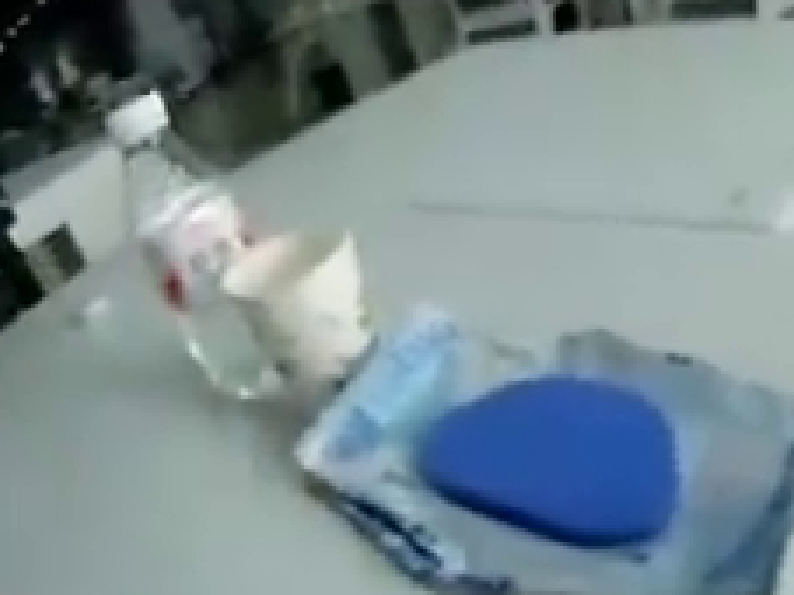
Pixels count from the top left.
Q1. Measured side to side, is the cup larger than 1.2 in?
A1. yes

